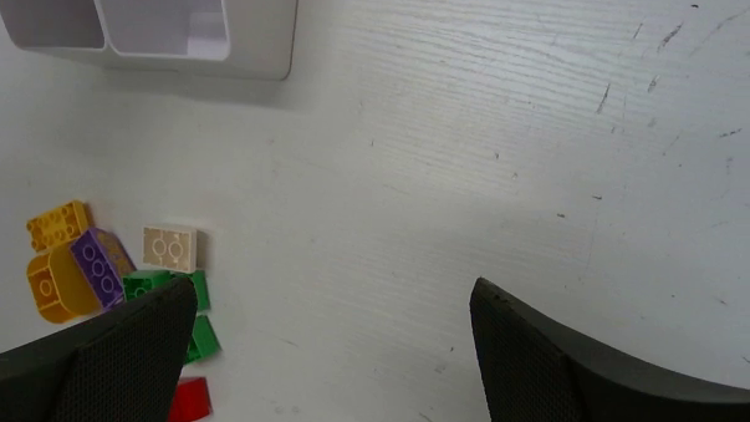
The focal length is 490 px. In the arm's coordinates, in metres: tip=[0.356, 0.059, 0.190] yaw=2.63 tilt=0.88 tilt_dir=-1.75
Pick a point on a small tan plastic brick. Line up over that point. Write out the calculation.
Small tan plastic brick: pixel (171, 245)
Spot straight below the gripper: (447, 242)
Error right in the picture ≈ -0.207 m
Error up in the picture ≈ -0.009 m
Picture right, in the arm's axes = (cos(yaw), sin(yaw)) = (cos(2.63), sin(2.63)) = (-0.872, 0.490)
Picture up, in the arm's axes = (-sin(yaw), cos(yaw)) = (-0.490, -0.872)
Move = error right · picture right + error up · picture up = -0.207 · (-0.872, 0.490) + (-0.009) · (-0.490, -0.872) = (0.185, -0.094) m
Goal = tip + move = (0.356, 0.059) + (0.185, -0.094) = (0.541, -0.035) m
Distance to move = √(0.185² + (-0.094)²) = 0.208 m
Lined up before the move (within 0.02 m)? 0.208 ≥ 0.02, so no
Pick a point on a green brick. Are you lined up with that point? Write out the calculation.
Green brick: pixel (204, 345)
Spot straight below the gripper: (447, 242)
Error right in the picture ≈ -0.184 m
Error up in the picture ≈ -0.086 m
Picture right, in the arm's axes = (cos(yaw), sin(yaw)) = (cos(2.63), sin(2.63)) = (-0.872, 0.490)
Picture up, in the arm's axes = (-sin(yaw), cos(yaw)) = (-0.490, -0.872)
Move = error right · picture right + error up · picture up = -0.184 · (-0.872, 0.490) + (-0.086) · (-0.490, -0.872) = (0.203, -0.015) m
Goal = tip + move = (0.356, 0.059) + (0.203, -0.015) = (0.559, 0.044) m
Distance to move = √(0.203² + (-0.015)²) = 0.204 m
Lined up (within 0.02 m)? 0.204 ≥ 0.02, so no
